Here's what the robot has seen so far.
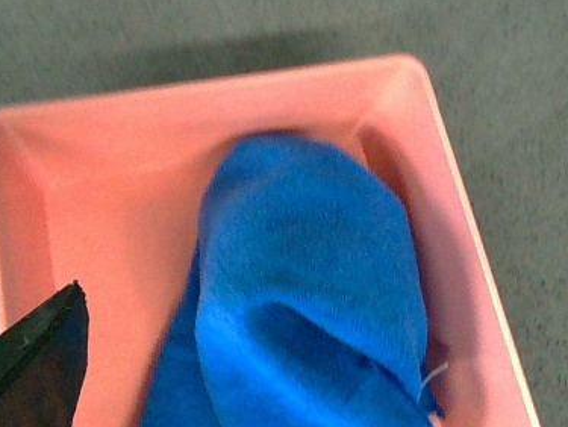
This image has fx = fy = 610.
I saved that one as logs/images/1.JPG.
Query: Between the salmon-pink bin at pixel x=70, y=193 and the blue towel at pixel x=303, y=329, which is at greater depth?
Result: The salmon-pink bin.
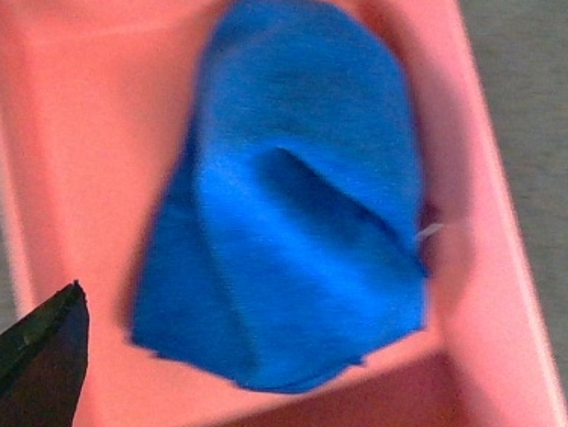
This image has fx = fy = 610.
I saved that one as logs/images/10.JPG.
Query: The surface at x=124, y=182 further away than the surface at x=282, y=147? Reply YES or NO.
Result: YES.
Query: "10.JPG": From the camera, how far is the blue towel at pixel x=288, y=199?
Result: ~289 mm.
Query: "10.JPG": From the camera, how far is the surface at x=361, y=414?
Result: ~382 mm.
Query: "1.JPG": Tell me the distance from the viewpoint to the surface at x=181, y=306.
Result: ~377 mm.
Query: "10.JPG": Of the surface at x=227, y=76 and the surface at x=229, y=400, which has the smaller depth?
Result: The surface at x=227, y=76.
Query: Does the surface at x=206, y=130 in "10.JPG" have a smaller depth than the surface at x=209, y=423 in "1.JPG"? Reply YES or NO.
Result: YES.
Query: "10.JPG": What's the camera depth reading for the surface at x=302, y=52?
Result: ~296 mm.
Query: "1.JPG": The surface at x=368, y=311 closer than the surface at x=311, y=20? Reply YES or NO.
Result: YES.
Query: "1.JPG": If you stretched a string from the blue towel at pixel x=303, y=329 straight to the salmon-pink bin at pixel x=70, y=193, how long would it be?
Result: ~189 mm.
